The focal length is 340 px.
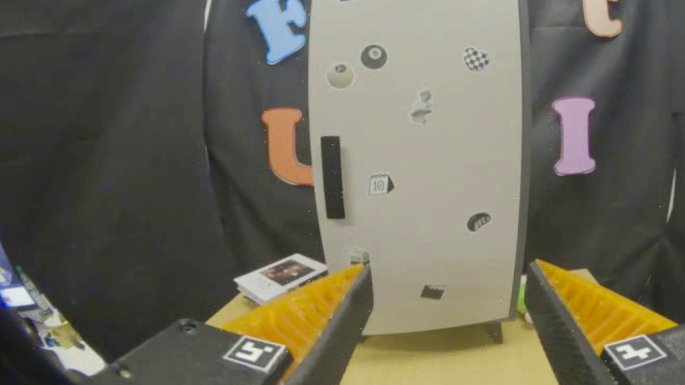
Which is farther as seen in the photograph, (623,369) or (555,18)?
(555,18)

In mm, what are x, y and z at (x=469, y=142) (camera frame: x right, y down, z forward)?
(173, -78, 435)

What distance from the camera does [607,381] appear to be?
0.184ft

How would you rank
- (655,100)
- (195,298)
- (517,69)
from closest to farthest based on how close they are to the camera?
(517,69)
(655,100)
(195,298)

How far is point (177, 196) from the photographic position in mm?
1146

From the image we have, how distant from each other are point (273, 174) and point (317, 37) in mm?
835

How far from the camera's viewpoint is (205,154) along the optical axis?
4.033ft

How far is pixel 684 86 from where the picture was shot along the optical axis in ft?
1.982

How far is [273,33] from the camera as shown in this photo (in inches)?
42.71

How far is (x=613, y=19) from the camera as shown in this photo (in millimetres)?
688

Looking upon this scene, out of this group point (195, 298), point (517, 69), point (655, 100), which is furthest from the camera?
point (195, 298)

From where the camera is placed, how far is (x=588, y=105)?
2.671 ft

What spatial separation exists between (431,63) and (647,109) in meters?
0.928

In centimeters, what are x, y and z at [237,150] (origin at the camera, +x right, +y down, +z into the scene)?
(-40.0, -16.2, 121.8)

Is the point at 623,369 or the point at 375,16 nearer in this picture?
the point at 623,369

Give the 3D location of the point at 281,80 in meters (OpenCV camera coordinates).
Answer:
(-0.232, -0.433, 1.120)

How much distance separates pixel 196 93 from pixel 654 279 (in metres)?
1.954

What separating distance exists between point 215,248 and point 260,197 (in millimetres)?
324

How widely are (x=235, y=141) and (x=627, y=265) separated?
1.571 m

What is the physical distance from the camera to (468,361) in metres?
0.659

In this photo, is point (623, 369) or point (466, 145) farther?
point (466, 145)

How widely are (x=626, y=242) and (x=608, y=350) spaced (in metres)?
1.250

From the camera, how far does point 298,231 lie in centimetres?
123.1
